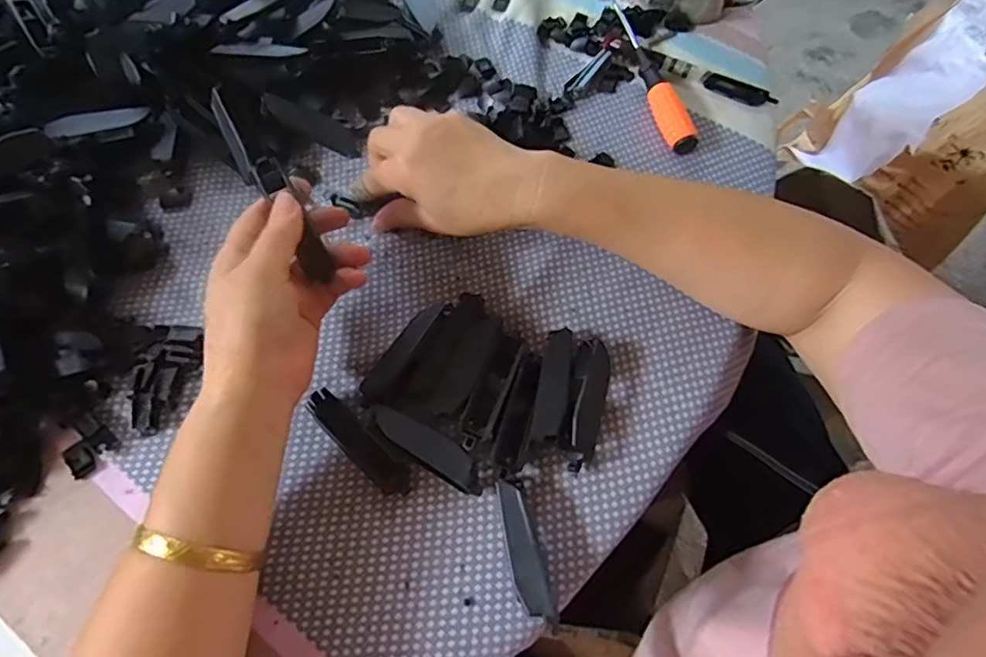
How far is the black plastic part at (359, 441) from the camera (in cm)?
33.0
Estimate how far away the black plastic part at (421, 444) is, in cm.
32.9
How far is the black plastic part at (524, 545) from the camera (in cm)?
30.5
